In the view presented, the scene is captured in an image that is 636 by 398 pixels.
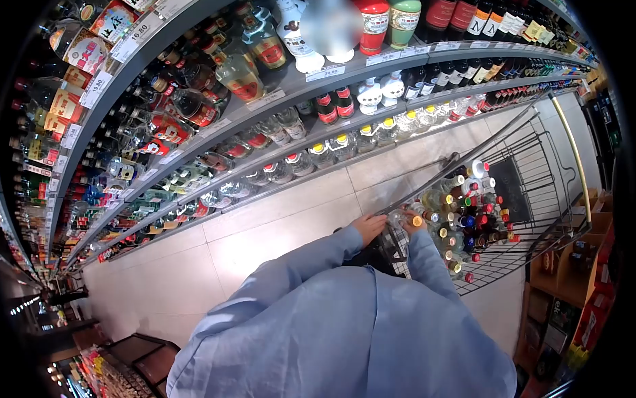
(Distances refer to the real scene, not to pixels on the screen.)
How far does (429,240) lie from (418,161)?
859 mm

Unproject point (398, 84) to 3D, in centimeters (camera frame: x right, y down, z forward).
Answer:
(28.9, -40.0, 61.9)

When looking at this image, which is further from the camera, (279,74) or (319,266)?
(279,74)

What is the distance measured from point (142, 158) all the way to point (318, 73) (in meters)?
0.671

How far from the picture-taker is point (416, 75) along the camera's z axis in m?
0.582

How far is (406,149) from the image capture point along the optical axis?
4.145ft

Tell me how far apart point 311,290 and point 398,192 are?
1130 mm

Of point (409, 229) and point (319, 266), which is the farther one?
point (409, 229)

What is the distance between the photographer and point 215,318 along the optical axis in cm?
20.5

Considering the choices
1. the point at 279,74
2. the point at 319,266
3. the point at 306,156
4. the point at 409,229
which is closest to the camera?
the point at 319,266

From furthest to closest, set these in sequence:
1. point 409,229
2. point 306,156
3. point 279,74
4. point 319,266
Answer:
point 306,156, point 409,229, point 279,74, point 319,266

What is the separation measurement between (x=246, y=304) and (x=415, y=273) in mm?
427

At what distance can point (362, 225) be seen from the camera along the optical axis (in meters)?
0.548

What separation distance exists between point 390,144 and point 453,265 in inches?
29.90

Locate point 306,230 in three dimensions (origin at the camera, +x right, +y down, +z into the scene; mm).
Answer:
(-74, 198, 1324)

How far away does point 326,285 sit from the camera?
239 millimetres

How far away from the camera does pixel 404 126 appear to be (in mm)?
966

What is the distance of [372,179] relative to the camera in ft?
4.150

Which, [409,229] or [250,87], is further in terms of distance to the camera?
[409,229]

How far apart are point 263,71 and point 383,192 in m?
0.974

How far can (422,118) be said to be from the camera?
0.966m

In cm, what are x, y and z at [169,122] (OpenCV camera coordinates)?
(-39.7, -20.8, 43.3)

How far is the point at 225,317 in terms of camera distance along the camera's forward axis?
20.6cm
